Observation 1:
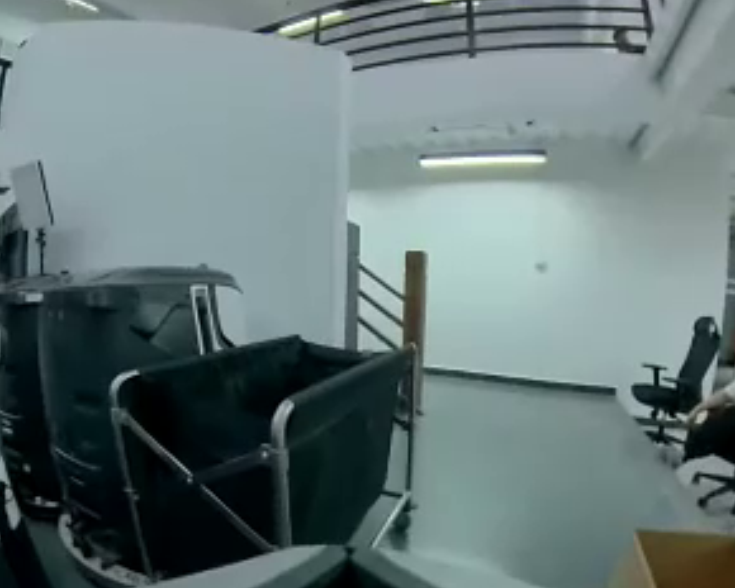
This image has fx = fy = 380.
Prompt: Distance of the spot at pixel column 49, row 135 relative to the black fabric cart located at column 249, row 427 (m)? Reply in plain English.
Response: Close to 2.83 metres.

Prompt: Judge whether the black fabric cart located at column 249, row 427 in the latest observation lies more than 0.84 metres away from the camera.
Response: No.

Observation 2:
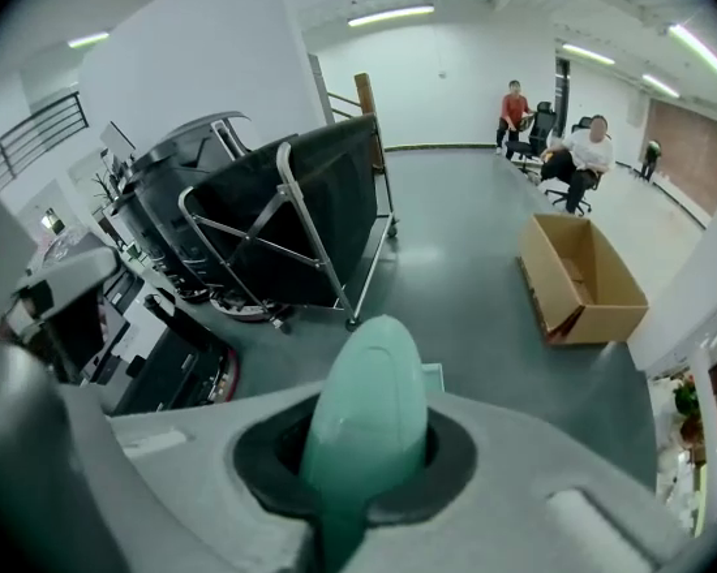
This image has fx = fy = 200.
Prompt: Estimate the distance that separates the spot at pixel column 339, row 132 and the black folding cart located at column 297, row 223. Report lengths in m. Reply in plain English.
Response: Approximately 0.34 metres.

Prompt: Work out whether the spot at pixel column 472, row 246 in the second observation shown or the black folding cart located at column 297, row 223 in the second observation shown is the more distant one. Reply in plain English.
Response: The more distant is the spot at pixel column 472, row 246 in the second observation shown.

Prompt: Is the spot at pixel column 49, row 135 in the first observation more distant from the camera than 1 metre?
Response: Yes.

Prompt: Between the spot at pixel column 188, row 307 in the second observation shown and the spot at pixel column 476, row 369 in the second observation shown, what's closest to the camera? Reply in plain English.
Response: The nearer one is the spot at pixel column 476, row 369 in the second observation shown.

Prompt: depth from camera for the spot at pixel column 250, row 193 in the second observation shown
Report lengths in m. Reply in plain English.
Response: About 0.45 metres from the camera.

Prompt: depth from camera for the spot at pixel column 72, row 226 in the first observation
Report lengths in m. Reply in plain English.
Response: It's about 2.02 metres away.

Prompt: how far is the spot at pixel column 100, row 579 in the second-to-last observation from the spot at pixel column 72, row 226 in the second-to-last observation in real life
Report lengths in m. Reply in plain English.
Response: Around 2.00 metres, point to point.

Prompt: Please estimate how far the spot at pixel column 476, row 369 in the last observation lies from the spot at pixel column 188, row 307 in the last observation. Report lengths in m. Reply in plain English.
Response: Best guess: 2.02 metres.

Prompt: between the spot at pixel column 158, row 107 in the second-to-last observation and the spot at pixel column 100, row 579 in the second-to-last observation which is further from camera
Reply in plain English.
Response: The spot at pixel column 158, row 107 in the second-to-last observation is farther.

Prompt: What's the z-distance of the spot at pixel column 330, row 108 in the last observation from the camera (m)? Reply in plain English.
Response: The spot at pixel column 330, row 108 in the last observation sits about 1.06 metres away.

